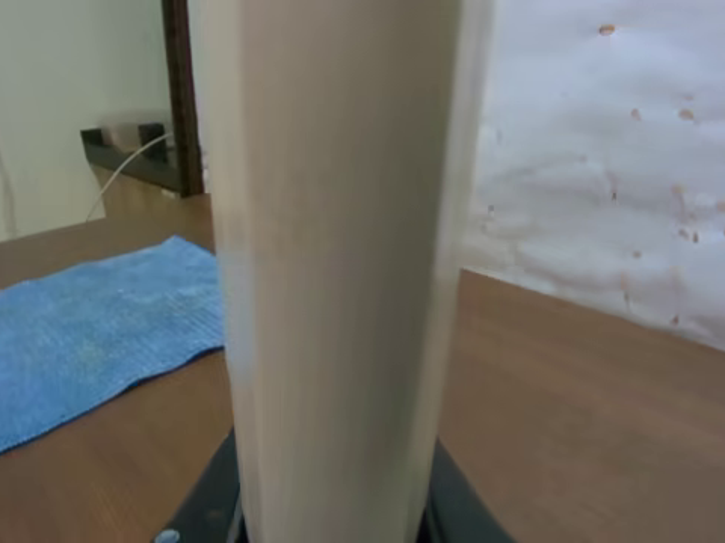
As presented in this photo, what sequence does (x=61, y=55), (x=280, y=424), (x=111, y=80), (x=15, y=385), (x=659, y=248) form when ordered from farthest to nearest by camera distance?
(x=111, y=80) > (x=61, y=55) > (x=659, y=248) > (x=15, y=385) > (x=280, y=424)

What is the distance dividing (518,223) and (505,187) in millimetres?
40

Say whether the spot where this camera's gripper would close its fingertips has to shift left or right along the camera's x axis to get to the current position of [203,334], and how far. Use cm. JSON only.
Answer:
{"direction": "left", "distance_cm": 14.2}

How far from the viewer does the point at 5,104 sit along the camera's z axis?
1314 mm

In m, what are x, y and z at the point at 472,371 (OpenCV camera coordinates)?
(0.087, 0.081, 0.404)

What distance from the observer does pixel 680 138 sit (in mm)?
415

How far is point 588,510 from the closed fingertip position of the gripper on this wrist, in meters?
0.25

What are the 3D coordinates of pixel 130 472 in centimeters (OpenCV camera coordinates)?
(-14.9, 12.9, 30.5)

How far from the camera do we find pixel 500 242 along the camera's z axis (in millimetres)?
550

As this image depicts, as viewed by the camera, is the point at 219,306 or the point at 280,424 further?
the point at 219,306

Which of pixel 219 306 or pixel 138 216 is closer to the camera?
pixel 219 306

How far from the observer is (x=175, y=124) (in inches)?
39.02

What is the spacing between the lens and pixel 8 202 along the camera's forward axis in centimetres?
138.8

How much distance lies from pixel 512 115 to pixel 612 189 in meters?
0.12

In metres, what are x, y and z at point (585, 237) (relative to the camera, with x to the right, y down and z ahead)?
(0.211, -0.032, 0.487)

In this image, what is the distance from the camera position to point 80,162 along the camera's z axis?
151.3cm

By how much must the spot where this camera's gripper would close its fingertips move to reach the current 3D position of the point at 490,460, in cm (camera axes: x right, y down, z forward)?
(8.7, 8.4, 22.0)

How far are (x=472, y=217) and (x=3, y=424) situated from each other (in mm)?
479

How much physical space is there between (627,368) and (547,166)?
0.20 metres

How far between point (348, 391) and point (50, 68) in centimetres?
170.5

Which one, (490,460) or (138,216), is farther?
(138,216)

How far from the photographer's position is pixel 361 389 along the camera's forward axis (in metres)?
0.06

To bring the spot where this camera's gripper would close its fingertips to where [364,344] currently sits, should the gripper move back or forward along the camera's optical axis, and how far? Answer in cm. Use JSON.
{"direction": "back", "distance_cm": 3.8}

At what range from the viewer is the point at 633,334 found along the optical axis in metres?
0.45

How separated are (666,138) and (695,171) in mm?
35

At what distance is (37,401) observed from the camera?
364mm

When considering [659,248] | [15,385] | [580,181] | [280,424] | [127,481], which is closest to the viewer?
[280,424]
